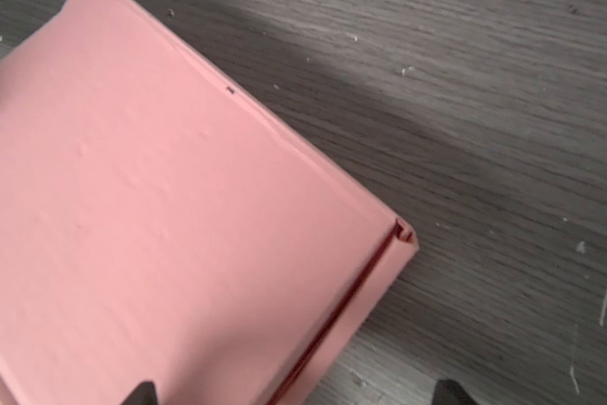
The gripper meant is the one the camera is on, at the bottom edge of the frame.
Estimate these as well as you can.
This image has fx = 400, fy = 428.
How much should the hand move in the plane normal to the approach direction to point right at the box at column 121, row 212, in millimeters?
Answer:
51 mm to the left, then 23 mm up.
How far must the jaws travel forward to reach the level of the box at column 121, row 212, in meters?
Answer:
0.041 m.
